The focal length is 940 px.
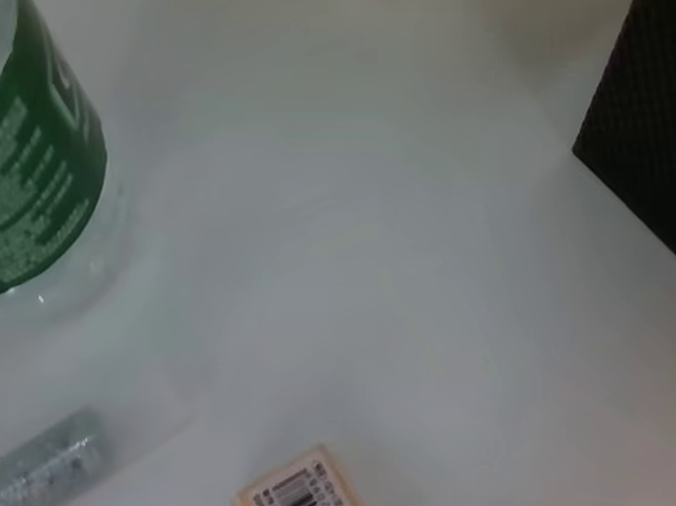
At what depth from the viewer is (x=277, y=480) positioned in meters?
0.191

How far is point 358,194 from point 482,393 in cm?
5.5

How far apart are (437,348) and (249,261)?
0.048m

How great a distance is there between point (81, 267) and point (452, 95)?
99 mm

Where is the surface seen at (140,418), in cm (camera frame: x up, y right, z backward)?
(-3.7, -4.4, -20.8)

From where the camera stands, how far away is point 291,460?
0.203m

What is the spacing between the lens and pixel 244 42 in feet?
0.794

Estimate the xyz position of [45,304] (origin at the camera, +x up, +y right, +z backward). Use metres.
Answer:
(-0.012, -0.069, -0.219)

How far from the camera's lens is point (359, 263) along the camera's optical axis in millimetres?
219

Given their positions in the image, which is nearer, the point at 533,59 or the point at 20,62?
the point at 20,62

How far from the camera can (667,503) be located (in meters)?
0.198

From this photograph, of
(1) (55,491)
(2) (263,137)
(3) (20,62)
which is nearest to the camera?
(3) (20,62)

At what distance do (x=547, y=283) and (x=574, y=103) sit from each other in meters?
0.047

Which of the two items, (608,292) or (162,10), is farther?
(162,10)

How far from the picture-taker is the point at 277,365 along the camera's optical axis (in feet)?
0.693

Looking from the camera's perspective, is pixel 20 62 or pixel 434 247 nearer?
pixel 20 62

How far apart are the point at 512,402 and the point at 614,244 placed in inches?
1.74

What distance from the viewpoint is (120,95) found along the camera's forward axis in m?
0.238

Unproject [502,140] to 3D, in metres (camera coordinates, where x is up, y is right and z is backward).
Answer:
(0.027, 0.039, -0.229)

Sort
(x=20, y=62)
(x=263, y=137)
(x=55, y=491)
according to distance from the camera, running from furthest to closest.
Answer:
(x=263, y=137)
(x=55, y=491)
(x=20, y=62)

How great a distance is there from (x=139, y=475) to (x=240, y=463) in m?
0.022

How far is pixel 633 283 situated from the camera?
0.706ft

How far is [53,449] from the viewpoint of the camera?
196mm
